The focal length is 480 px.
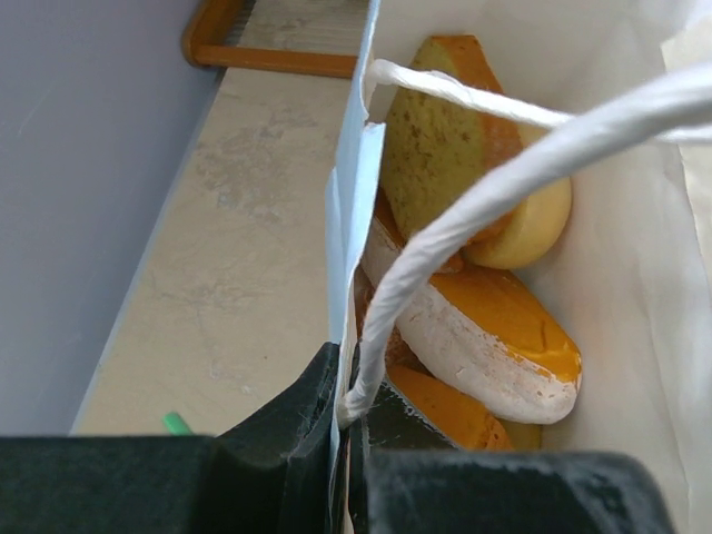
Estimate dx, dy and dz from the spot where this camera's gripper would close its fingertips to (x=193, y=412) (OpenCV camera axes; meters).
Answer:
(-0.133, 0.094, 0.248)

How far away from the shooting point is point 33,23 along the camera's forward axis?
37.6 cm

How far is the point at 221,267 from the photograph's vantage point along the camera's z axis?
1.431 ft

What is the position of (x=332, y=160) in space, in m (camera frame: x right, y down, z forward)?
(-0.022, -0.098, 0.444)

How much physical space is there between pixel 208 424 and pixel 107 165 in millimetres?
258

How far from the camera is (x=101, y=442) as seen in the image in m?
0.035

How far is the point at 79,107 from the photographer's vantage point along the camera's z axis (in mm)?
423

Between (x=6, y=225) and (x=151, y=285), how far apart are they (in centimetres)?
11.9

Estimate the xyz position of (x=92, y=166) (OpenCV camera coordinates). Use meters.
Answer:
(-0.239, -0.091, 0.444)

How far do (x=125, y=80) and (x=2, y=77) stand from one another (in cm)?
11.6

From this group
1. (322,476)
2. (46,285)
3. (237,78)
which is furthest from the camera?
(237,78)

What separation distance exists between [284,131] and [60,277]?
241 mm

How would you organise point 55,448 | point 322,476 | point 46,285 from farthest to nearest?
point 46,285, point 322,476, point 55,448

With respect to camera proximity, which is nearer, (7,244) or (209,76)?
(7,244)

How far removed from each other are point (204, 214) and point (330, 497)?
404 mm

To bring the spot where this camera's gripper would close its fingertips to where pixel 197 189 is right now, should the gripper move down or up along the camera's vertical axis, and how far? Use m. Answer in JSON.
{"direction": "up", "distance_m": 0.101}

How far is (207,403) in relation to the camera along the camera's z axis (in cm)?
39.6

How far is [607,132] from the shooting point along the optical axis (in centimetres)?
6.8

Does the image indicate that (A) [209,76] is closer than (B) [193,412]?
No

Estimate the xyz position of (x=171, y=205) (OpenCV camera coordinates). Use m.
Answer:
(-0.179, -0.060, 0.473)

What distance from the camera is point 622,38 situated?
0.160 metres

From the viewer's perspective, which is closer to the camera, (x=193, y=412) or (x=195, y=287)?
(x=193, y=412)

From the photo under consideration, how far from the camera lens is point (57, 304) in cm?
43.1

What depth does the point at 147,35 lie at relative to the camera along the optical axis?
1.567ft

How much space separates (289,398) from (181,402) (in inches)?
13.53

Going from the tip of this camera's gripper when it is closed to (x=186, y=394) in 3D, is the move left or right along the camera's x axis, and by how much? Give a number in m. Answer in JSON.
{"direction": "left", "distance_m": 0.140}

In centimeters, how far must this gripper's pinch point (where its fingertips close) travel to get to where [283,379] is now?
25.3
